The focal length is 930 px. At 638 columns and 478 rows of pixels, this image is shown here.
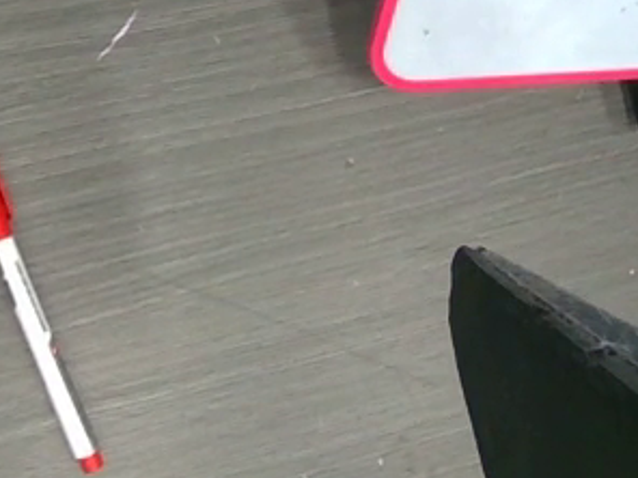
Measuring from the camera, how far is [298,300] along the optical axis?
40.6 centimetres

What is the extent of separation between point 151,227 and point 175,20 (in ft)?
0.286

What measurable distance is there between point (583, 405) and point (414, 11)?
0.905ft

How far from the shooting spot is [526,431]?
0.405 ft

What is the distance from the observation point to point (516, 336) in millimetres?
126

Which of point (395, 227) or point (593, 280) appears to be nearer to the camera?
point (395, 227)

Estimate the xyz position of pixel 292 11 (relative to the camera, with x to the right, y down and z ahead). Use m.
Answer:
(-0.012, -0.098, 0.398)

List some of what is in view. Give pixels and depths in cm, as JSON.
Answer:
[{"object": "red-capped pen", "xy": [24, 300], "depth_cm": 35.9}]

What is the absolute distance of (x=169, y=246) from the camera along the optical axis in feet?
1.264

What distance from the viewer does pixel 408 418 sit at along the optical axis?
0.425 metres

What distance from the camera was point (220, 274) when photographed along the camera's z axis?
15.49 inches

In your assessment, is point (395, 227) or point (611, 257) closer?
point (395, 227)

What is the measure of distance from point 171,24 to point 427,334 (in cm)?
17.6

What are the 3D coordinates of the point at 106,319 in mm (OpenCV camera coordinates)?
(-88, 33, 378)

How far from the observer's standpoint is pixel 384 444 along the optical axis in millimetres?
422

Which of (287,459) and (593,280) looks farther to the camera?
(593,280)

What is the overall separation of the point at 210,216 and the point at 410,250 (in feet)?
0.301

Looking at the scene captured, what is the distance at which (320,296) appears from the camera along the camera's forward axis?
409 mm
